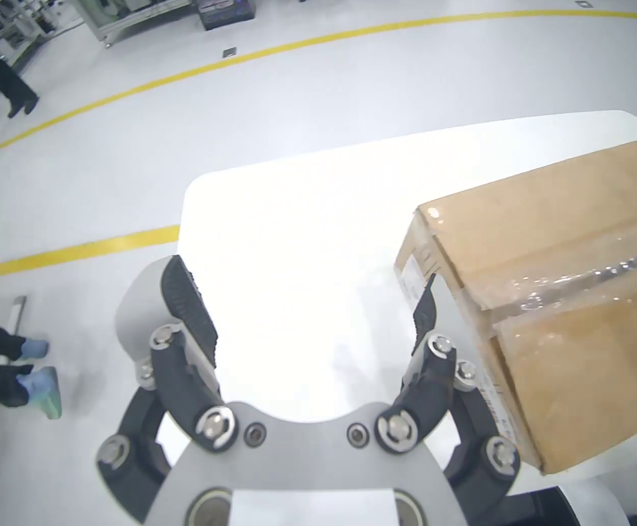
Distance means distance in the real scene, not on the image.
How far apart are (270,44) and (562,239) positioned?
2.342 metres

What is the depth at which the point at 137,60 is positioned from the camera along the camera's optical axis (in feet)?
6.419

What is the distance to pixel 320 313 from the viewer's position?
0.382 m

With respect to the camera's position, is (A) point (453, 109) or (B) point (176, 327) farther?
(A) point (453, 109)

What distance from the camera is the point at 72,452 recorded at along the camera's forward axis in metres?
0.890

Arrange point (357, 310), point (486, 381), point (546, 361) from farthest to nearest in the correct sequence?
point (357, 310) > point (486, 381) > point (546, 361)

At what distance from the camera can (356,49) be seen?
161.2 centimetres

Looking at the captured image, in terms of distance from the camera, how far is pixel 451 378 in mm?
75

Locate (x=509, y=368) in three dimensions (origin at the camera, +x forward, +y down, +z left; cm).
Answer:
(18.2, 8.1, -14.6)

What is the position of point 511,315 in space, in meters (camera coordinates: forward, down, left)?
(0.196, 0.043, -0.158)

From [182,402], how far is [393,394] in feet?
1.101

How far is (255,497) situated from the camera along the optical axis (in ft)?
0.158

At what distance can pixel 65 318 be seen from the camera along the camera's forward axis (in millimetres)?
1130

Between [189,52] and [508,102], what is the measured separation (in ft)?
7.814

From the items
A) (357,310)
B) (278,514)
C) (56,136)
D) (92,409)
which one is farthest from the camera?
(56,136)

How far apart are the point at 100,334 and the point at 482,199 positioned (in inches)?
60.39

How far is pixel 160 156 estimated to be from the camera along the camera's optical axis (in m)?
1.453

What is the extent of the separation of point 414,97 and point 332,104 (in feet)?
1.574

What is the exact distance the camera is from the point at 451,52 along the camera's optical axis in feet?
4.929

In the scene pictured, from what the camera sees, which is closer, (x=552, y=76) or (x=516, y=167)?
(x=516, y=167)

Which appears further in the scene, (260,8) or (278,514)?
(260,8)

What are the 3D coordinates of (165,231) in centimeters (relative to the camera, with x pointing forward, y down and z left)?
(125.0, -16.9, 82.2)

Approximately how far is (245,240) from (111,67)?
2971 mm
